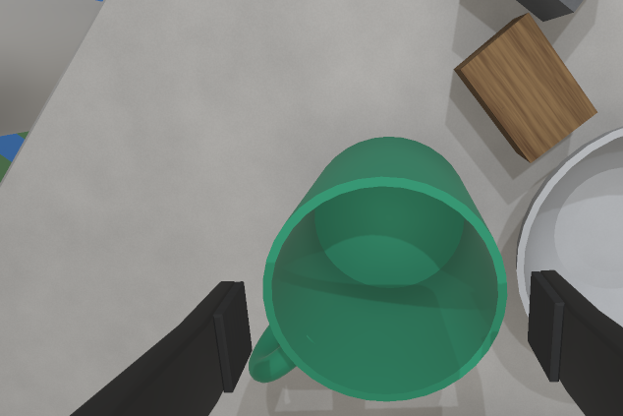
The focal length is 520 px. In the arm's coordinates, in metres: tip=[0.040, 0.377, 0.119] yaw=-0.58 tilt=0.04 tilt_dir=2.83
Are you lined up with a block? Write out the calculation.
Block: at (526, 89)
Going straight down, the gripper lands at: (393, 194)
Error right in the image ≈ 0.056 m
Error up in the image ≈ 0.049 m
Image right, in the arm's axes = (cos(yaw), sin(yaw)) = (cos(-0.58), sin(-0.58)) = (0.836, -0.548)
Image up, in the arm's axes = (-sin(yaw), cos(yaw)) = (0.548, 0.836)
Move = error right × image right + error up × image up = 0.056 × (0.836, -0.548) + 0.049 × (0.548, 0.836) = (0.074, 0.010) m
Target = tip + move = (0.040, 0.377) + (0.074, 0.010) = (0.114, 0.387) m
Distance to move = √(0.074² + 0.010²) = 0.075 m
Lined up (within 0.02 m)? 0.075 ≥ 0.02, so no
